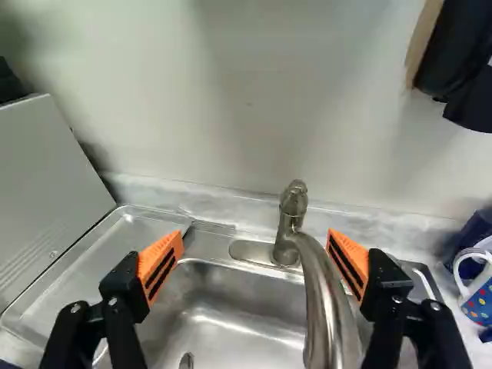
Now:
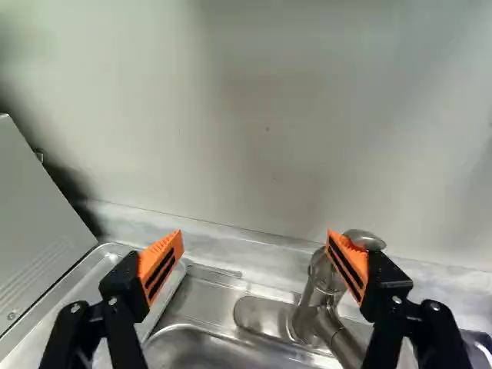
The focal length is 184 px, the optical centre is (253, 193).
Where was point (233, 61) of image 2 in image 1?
[224, 54]
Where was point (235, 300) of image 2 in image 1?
[230, 243]
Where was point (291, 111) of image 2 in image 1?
[266, 90]
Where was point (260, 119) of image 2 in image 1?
[245, 97]
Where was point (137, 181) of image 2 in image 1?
[149, 151]
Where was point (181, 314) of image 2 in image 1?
[189, 253]
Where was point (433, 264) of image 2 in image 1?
[379, 209]
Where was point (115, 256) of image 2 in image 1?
[131, 217]
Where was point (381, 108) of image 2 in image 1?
[327, 87]
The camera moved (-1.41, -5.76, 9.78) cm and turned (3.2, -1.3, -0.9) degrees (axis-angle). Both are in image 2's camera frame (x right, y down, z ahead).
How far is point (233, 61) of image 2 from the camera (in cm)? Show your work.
Match in image 1: (224, 54)
Lens distortion: small
Without the rotation = (224, 54) rotated by (-3.2, 1.3, 0.9) degrees = (231, 70)
Parallax in y = 70 - 61 = 9 px, too small to triangulate
Depth: about 20.9 cm
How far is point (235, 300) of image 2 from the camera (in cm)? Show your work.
Match in image 1: (230, 243)
Lens distortion: small
Without the rotation = (230, 243) rotated by (-3.2, 1.3, 0.9) degrees = (233, 254)
Parallax in y = 254 - 300 = -46 px
Pixels from centre = 254 - 193 = 61 px
Depth = (focal length * move down - pixels from centre * move ahead) / parallax = (184 * (-5.76) - 61 * 9.78) / (-46) = (-1059.84 - 596.58) / (-46) = -1656.42 / (-46) = 36.0 cm
